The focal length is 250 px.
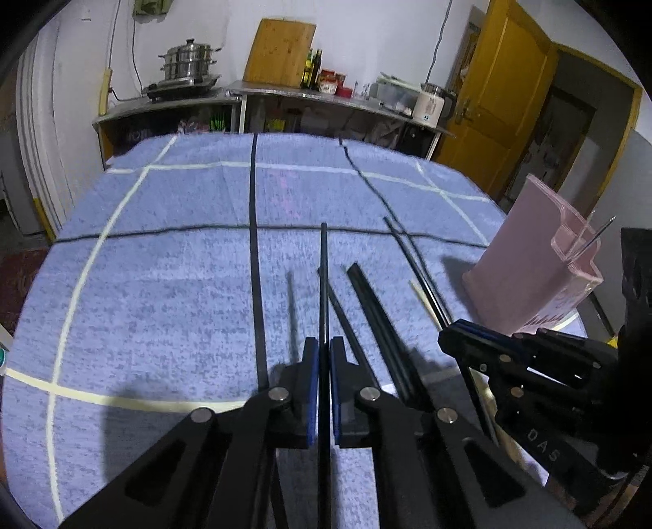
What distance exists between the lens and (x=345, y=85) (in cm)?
116.1

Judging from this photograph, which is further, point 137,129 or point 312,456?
point 137,129

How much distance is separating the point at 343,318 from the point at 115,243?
219mm

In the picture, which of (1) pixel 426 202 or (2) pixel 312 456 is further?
(1) pixel 426 202

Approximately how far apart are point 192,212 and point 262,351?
0.165m

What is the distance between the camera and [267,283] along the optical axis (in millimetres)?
190

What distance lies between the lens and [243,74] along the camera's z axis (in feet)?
3.313

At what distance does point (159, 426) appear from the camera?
0.339ft

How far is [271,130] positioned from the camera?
1207 millimetres

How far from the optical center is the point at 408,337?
18.4 centimetres

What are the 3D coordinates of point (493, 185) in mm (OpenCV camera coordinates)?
(1348, -742, 1534)

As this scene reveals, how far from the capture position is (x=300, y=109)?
1.170 meters

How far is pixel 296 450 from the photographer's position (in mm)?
117

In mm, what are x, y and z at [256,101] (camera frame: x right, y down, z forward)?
(-341, -933, 1035)

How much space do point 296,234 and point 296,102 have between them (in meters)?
1.309

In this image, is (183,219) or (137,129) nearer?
(183,219)

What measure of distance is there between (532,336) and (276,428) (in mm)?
161

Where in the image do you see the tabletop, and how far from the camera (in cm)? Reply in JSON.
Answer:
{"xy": [163, 285], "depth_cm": 16.4}

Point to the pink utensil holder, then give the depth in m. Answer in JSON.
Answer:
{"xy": [530, 269], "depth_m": 0.161}
